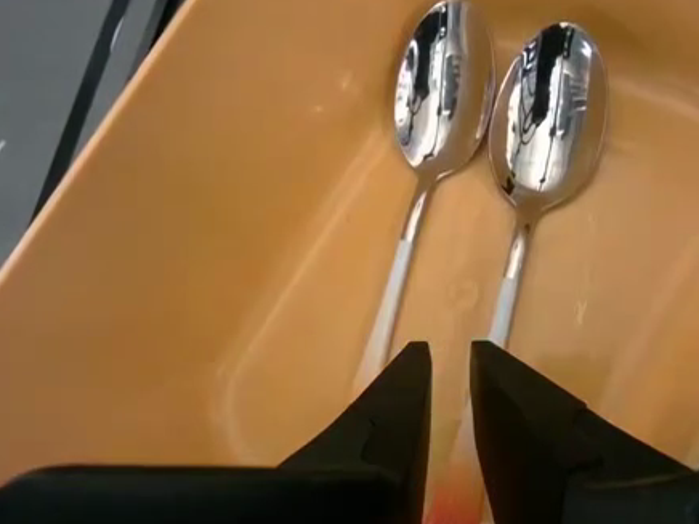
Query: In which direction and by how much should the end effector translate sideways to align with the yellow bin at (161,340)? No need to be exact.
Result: It's 8 centimeters to the left.
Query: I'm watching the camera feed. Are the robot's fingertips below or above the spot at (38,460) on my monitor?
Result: The robot's fingertips appear above the spot at (38,460) in the photo.
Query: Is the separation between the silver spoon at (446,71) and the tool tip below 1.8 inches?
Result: no
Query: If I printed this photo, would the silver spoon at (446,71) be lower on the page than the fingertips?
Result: No.
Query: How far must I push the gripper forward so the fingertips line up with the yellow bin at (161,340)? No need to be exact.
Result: About 4 centimeters along the axis.
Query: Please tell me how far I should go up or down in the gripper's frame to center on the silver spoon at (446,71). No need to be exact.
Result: The gripper should go 6 centimeters up.
